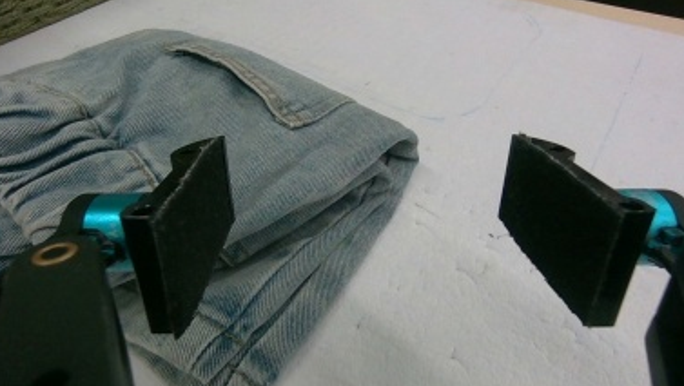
### What distance separates the jeans @ (225, 118) from the surface at (283, 194)? No need to be exact. Say it as you would aloud.
five centimetres

### Give me the depth of the jeans @ (225, 118). No need to be exact. Say it as you would aloud.
eighteen centimetres

### is the surface at (216, 223) more distant from the lens than the surface at (283, 194)
Answer yes or no.
no

### Which is more close to camera, the surface at (488, 82) or the surface at (654, 165)?
the surface at (654, 165)

